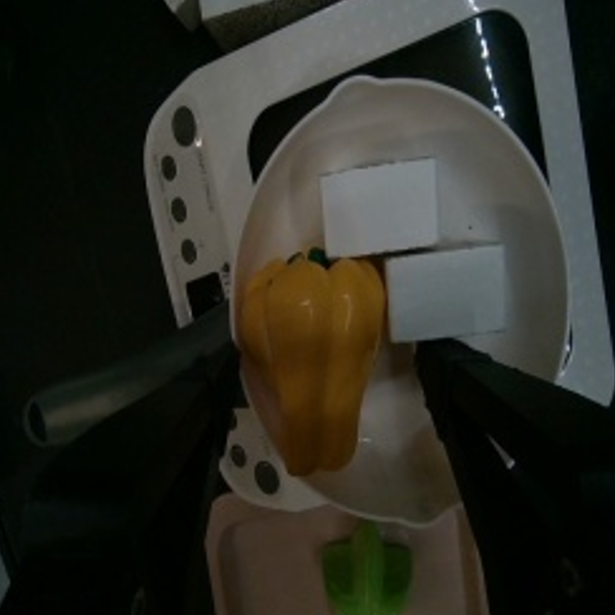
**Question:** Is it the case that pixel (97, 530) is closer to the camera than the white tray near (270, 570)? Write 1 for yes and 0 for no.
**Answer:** 1

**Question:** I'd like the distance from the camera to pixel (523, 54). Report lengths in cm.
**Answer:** 15.7 cm

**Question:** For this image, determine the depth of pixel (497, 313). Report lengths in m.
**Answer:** 0.131 m

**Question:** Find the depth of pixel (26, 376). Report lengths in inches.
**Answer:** 9.0 in

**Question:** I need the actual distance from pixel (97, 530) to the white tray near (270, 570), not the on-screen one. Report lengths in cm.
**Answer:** 17.5 cm

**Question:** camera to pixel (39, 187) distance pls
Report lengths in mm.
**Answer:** 215 mm

